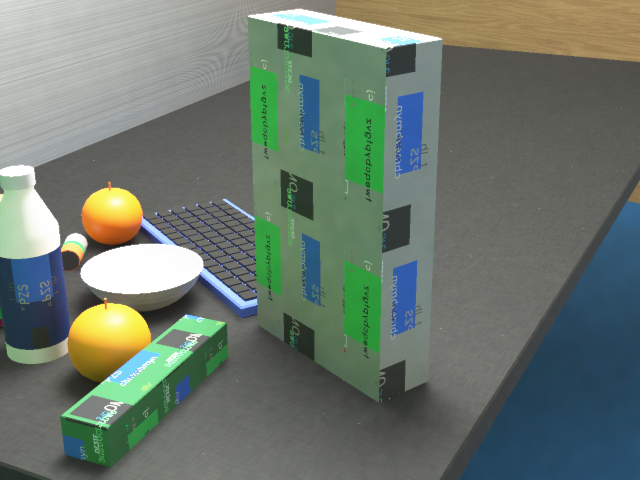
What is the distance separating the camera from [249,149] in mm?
1526

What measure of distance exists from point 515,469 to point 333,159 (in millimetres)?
1194

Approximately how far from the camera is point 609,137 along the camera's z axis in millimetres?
1578

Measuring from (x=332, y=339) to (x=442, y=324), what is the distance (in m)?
0.152

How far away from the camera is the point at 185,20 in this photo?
184.0 centimetres

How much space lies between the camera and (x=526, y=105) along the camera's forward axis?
69.71 inches

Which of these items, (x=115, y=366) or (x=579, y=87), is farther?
(x=579, y=87)

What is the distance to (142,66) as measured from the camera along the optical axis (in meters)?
1.744

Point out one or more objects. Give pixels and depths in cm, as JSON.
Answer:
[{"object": "bottle", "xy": [30, 273], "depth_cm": 86.7}, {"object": "bowl", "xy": [142, 275], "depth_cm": 106.1}]

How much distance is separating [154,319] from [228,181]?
0.433 meters

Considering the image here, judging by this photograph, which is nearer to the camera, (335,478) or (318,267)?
(335,478)

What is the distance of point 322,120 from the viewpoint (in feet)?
2.629

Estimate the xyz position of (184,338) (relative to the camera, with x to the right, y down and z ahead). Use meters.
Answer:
(-0.122, 0.089, 0.868)

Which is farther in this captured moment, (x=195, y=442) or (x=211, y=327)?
(x=211, y=327)

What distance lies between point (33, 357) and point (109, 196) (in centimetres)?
28.9

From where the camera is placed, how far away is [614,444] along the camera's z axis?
1899mm

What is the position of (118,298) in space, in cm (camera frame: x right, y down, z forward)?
(-20.1, 5.8, 96.3)

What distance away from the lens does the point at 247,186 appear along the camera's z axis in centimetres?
136.2
